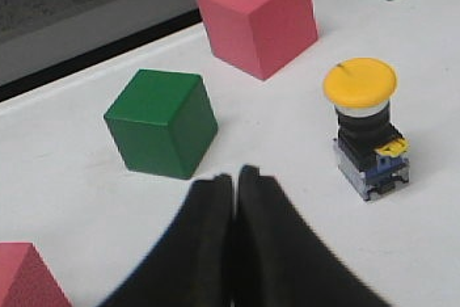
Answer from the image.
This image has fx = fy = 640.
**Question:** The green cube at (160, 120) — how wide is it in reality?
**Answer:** About 75 mm across.

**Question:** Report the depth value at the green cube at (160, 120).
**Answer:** Maybe 381 mm.

